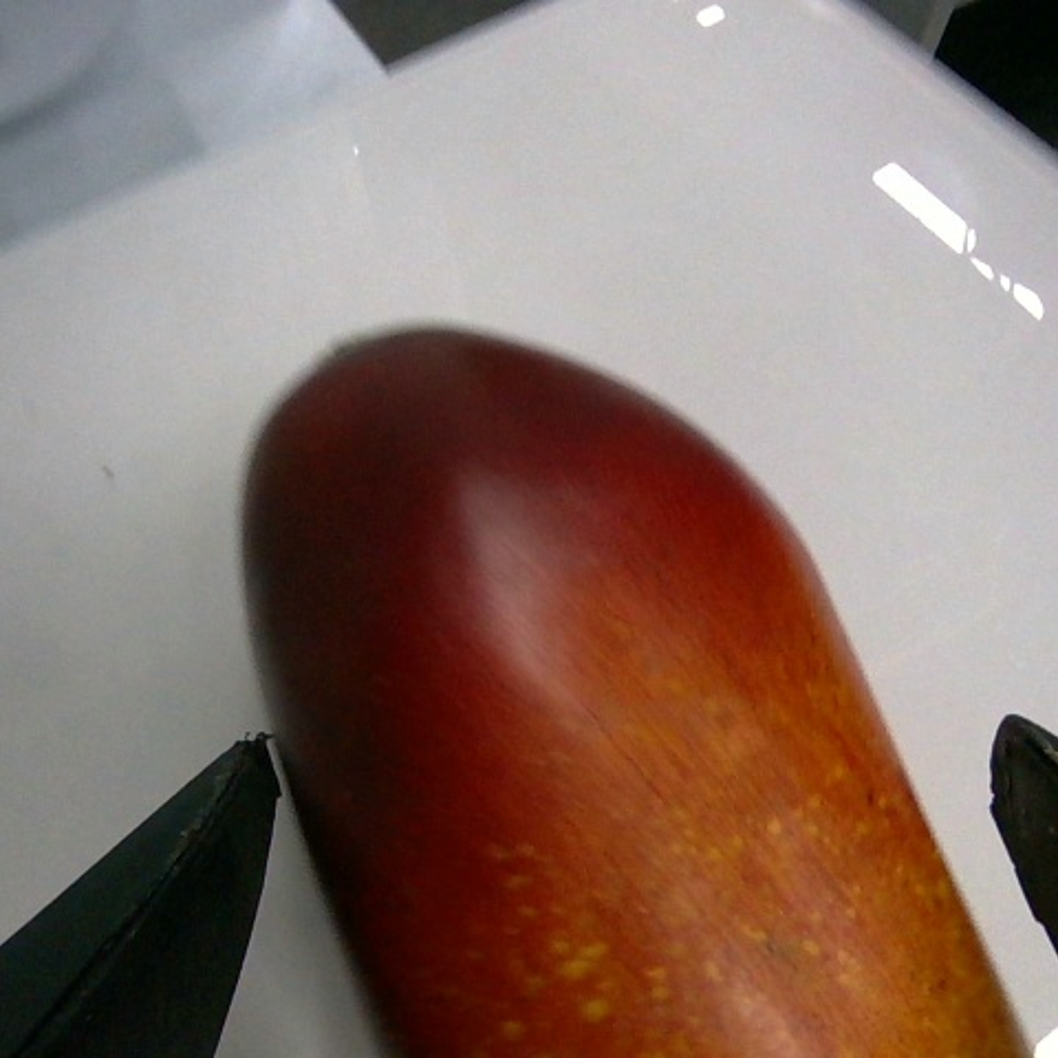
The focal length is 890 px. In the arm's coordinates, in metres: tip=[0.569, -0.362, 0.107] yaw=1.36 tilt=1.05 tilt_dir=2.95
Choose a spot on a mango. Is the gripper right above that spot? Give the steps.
Mango: at (596, 750)
Where the gripper would land: (626, 746)
Offset right in the picture ≈ -0.003 m
Offset up in the picture ≈ -0.008 m
Picture right, in the arm's axes = (cos(yaw), sin(yaw)) = (cos(1.36), sin(1.36)) = (0.209, 0.978)
Picture up, in the arm's axes = (-sin(yaw), cos(yaw)) = (-0.978, 0.209)
Move = offset right × picture right + offset up × picture up = -0.003 × (0.209, 0.978) + (-0.008) × (-0.978, 0.209) = (0.007, -0.005) m
New position = tip + move = (0.569, -0.362) + (0.007, -0.005) = (0.576, -0.367) m
Length of the move = √(0.007² + (-0.005)²) = 0.009 m
Lined up (within 0.02 m)? 0.009 < 0.02, so yes
